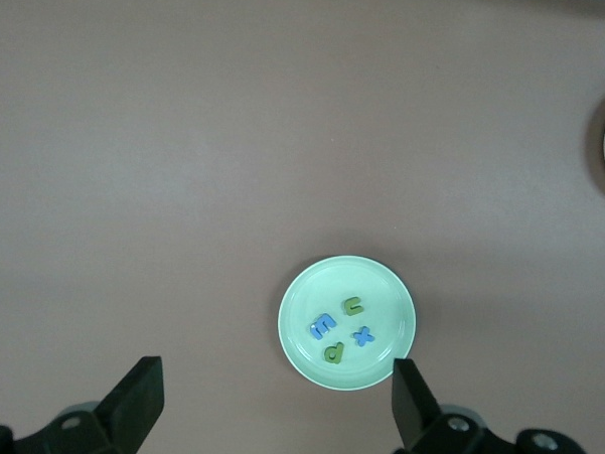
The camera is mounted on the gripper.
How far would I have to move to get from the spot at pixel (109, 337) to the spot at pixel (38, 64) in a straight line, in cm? 41.6
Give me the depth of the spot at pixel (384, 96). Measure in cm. 57.9
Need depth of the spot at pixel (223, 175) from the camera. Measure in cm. 58.0
